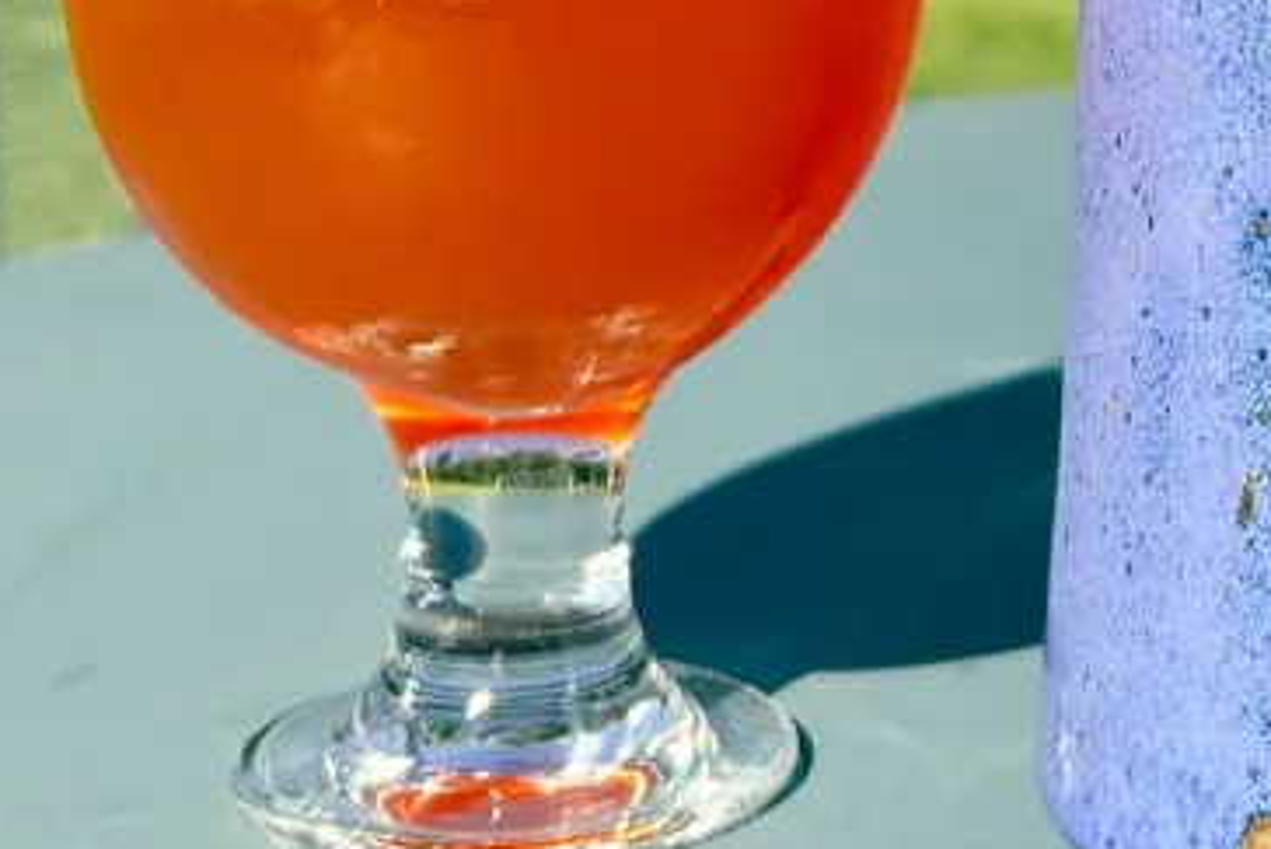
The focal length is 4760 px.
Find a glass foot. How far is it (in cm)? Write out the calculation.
Pixel: (515, 787)
Edge pixels: (239, 794), (804, 752)
Apparent size = sqrt((804 - 239)^2 + (794 - 752)^2) = 567 px
True size ≈ 5.2 cm
Distance = focal length * true size / apparent size = 4760 * 5.2 / 567 = 43.7 cm
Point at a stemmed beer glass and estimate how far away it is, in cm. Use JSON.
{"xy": [494, 22], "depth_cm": 43.6}
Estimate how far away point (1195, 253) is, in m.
0.398
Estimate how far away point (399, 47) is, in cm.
43.6
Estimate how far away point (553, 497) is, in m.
0.470
